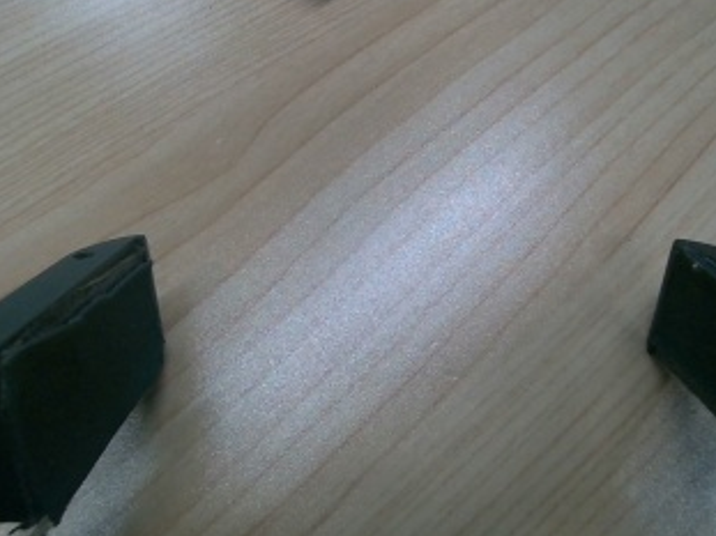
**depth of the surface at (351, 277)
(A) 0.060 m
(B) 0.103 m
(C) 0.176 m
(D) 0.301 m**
B

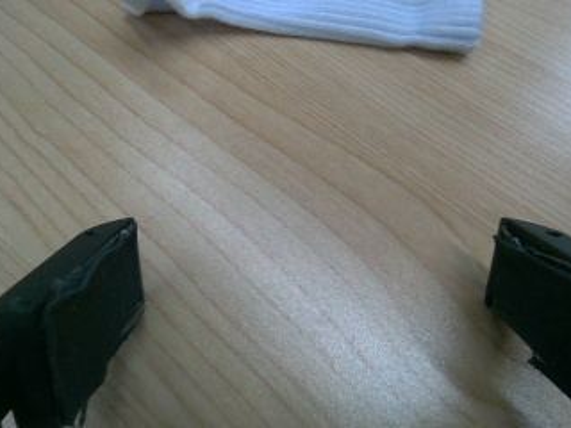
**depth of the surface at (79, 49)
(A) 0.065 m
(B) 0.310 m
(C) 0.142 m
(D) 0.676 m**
C

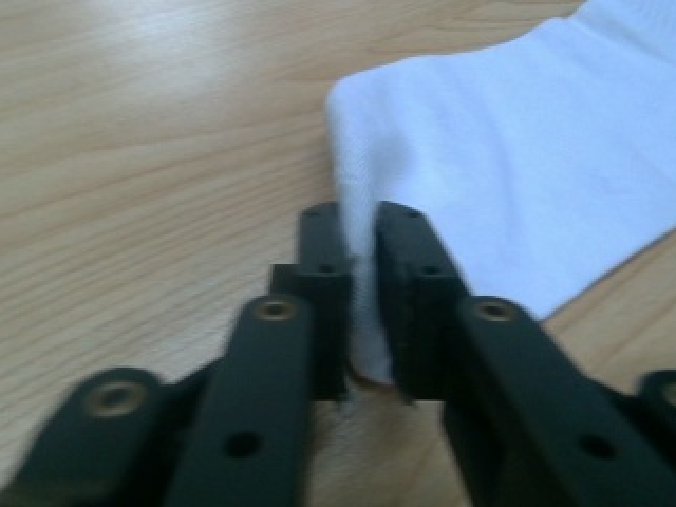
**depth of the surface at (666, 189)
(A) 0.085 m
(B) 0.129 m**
B

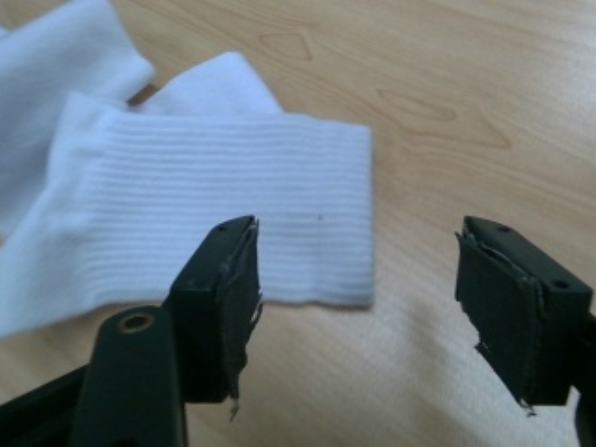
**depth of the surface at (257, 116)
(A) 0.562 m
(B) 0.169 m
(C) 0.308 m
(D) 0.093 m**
B

